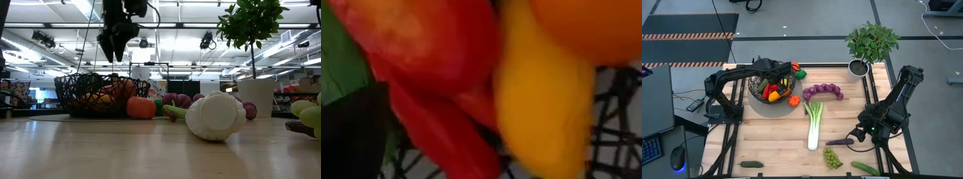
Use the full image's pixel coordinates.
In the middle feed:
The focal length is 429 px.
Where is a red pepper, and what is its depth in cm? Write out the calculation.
Location: (445, 137)
Opposite edges: (410, 139), (456, 104)
Span in pixels = √((456 − 410)² + (139 − 104)²) = 58 px
True span ≈ 3.3 cm
Depth = focal length × true span ÷ span in pixels = 429 × 3.3 ÷ 58 = 24.4 cm
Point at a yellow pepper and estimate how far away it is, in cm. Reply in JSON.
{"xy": [540, 97], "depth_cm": 21.4}
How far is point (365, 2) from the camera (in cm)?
19.1
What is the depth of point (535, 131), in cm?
21.8
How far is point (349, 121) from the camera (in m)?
0.08
